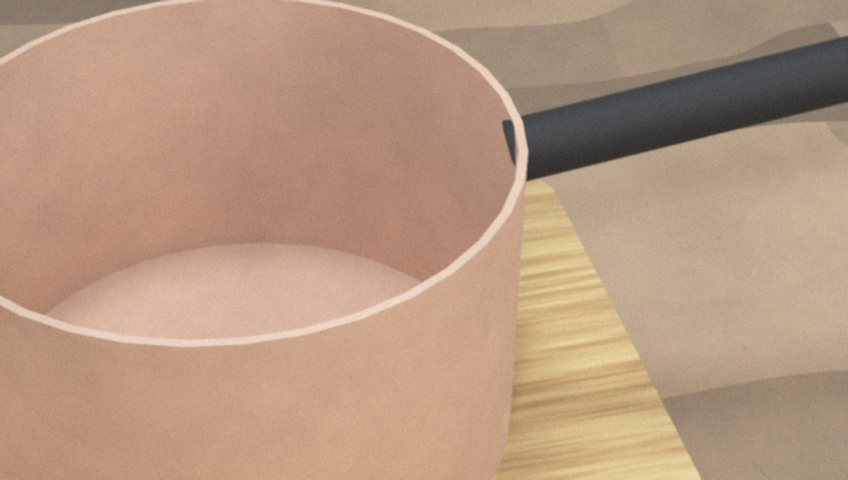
The depth at the point at column 331, row 380 is 55.7 cm.
Seen from the camera, the point at column 335, row 288 lies at a depth of 73.6 cm.
Of the point at column 123, row 3 and the point at column 306, row 388, the one in front from the camera's view is the point at column 306, row 388.
